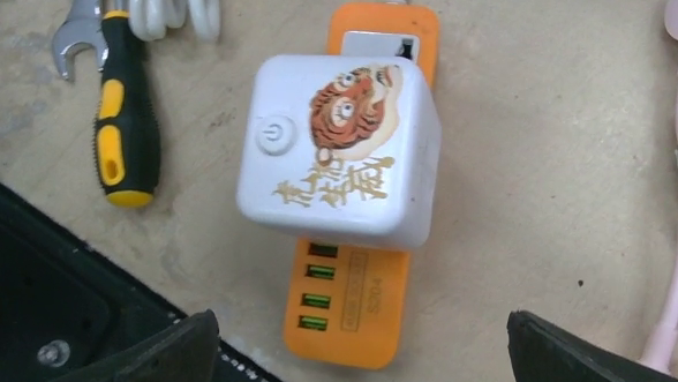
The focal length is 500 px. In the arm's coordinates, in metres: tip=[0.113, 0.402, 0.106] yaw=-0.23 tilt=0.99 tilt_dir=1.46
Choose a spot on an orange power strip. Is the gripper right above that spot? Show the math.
Orange power strip: pixel (347, 289)
Going straight down, the gripper lands at: (387, 325)
Gap right in the image ≈ -0.016 m
Gap up in the image ≈ 0.015 m
Image right, in the arm's axes = (cos(yaw), sin(yaw)) = (cos(-0.23), sin(-0.23)) = (0.974, -0.228)
Image up, in the arm's axes = (-sin(yaw), cos(yaw)) = (0.228, 0.974)
Move = gap right × image right + gap up × image up = -0.016 × (0.974, -0.228) + 0.015 × (0.228, 0.974) = (-0.012, 0.018) m
New position = tip + move = (0.113, 0.402) + (-0.012, 0.018) = (0.101, 0.420) m
Distance to move = √((-0.012)² + 0.018²) = 0.022 m
Lined up (within 0.02 m)? 0.022 ≥ 0.02, so no
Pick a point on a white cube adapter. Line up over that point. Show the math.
White cube adapter: pixel (337, 175)
Going straight down, the gripper lands at: (387, 325)
Gap right in the image ≈ -0.006 m
Gap up in the image ≈ 0.045 m
Image right, in the arm's axes = (cos(yaw), sin(yaw)) = (cos(-0.23), sin(-0.23)) = (0.974, -0.228)
Image up, in the arm's axes = (-sin(yaw), cos(yaw)) = (0.228, 0.974)
Move = gap right × image right + gap up × image up = -0.006 × (0.974, -0.228) + 0.045 × (0.228, 0.974) = (0.004, 0.045) m
New position = tip + move = (0.113, 0.402) + (0.004, 0.045) = (0.117, 0.447) m
Distance to move = √(0.004² + 0.045²) = 0.045 m
Lined up already (within 0.02 m)? 0.045 ≥ 0.02, so no
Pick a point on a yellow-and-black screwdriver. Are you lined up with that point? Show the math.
Yellow-and-black screwdriver: pixel (127, 126)
Going straight down, the gripper lands at: (387, 325)
Gap right in the image ≈ -0.124 m
Gap up in the image ≈ 0.092 m
Image right, in the arm's axes = (cos(yaw), sin(yaw)) = (cos(-0.23), sin(-0.23)) = (0.974, -0.228)
Image up, in the arm's axes = (-sin(yaw), cos(yaw)) = (0.228, 0.974)
Move = gap right × image right + gap up × image up = -0.124 × (0.974, -0.228) + 0.092 × (0.228, 0.974) = (-0.100, 0.118) m
New position = tip + move = (0.113, 0.402) + (-0.100, 0.118) = (0.013, 0.520) m
Distance to move = √((-0.100)² + 0.118²) = 0.155 m
Lined up (within 0.02 m)? 0.155 ≥ 0.02, so no
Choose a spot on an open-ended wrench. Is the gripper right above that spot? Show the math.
Open-ended wrench: pixel (80, 31)
Going straight down, the gripper lands at: (387, 325)
Gap right in the image ≈ -0.168 m
Gap up in the image ≈ 0.155 m
Image right, in the arm's axes = (cos(yaw), sin(yaw)) = (cos(-0.23), sin(-0.23)) = (0.974, -0.228)
Image up, in the arm's axes = (-sin(yaw), cos(yaw)) = (0.228, 0.974)
Move = gap right × image right + gap up × image up = -0.168 × (0.974, -0.228) + 0.155 × (0.228, 0.974) = (-0.128, 0.189) m
New position = tip + move = (0.113, 0.402) + (-0.128, 0.189) = (-0.015, 0.591) m
Distance to move = √((-0.128)² + 0.189²) = 0.228 m
Lined up (within 0.02 m)? 0.228 ≥ 0.02, so no
